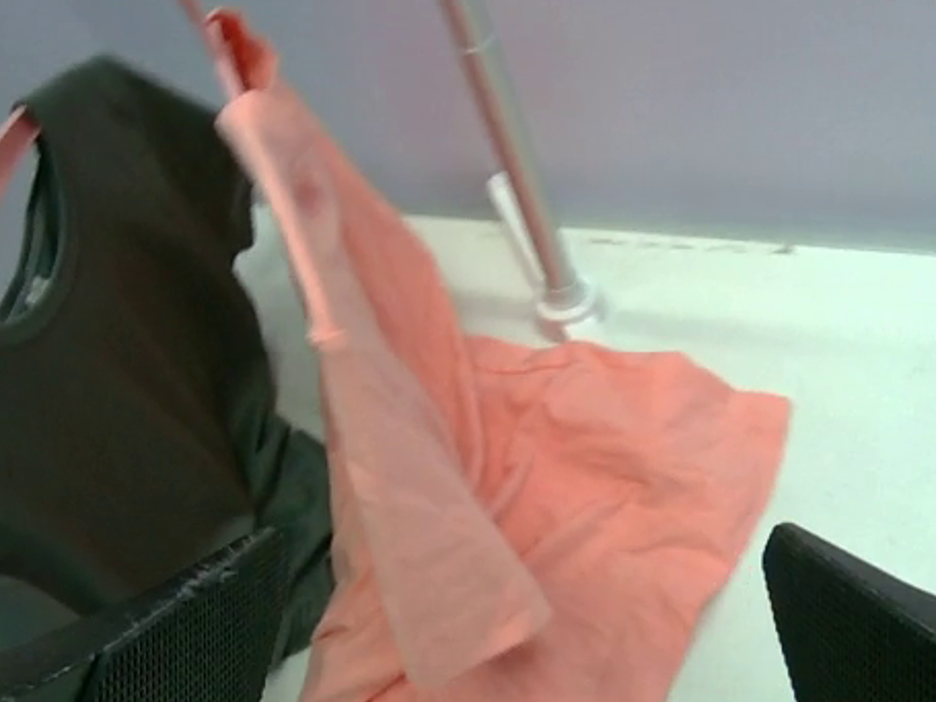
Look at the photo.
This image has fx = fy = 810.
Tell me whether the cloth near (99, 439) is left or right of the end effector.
Left, judging by the image.
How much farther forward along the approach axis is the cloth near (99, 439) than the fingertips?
20.6cm in the pointing direction.
